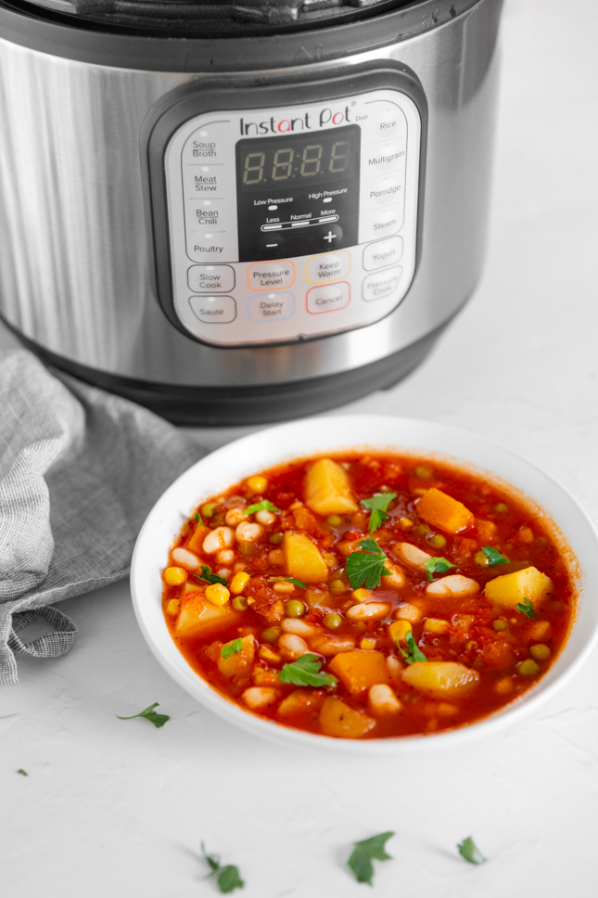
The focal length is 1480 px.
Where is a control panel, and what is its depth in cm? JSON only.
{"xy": [293, 217], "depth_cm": 73.2}
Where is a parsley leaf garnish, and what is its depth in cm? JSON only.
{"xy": [306, 673], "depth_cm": 65.6}
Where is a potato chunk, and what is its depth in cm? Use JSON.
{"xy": [441, 678], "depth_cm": 65.1}
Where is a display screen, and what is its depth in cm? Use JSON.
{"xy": [298, 160], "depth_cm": 71.3}
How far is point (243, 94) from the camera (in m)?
0.688
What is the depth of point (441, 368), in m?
0.912
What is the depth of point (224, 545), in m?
0.724
